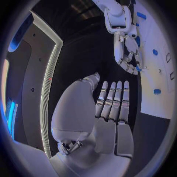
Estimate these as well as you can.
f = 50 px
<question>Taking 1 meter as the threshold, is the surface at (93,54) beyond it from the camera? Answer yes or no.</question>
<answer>No</answer>
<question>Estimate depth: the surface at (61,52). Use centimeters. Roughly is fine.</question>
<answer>The camera is 120 centimeters from the surface at (61,52).</answer>
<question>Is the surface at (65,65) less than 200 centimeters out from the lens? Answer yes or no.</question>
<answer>Yes</answer>
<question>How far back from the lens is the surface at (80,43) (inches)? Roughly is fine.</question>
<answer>The depth is 36 inches.</answer>
